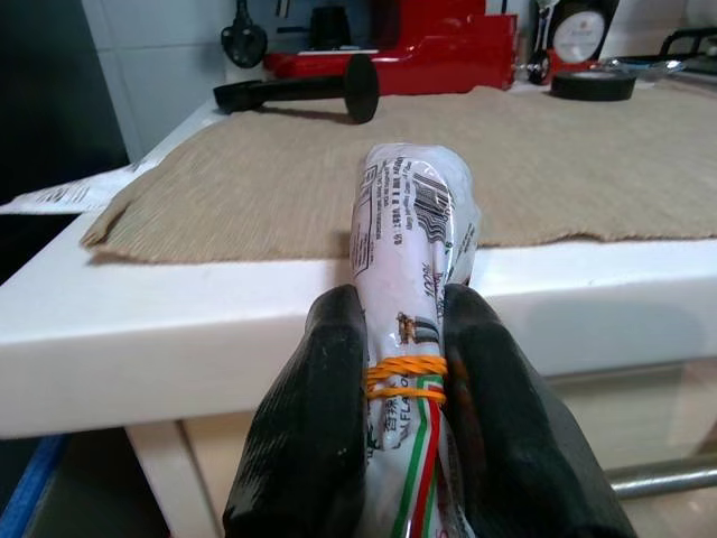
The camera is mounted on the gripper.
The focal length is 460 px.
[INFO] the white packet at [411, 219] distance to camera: 9.7 centimetres.
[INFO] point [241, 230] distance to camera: 16.4 centimetres.
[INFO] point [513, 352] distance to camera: 6.9 centimetres.
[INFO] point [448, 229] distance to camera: 10.2 centimetres.
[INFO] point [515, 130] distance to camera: 29.9 centimetres.
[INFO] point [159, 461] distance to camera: 16.3 centimetres.
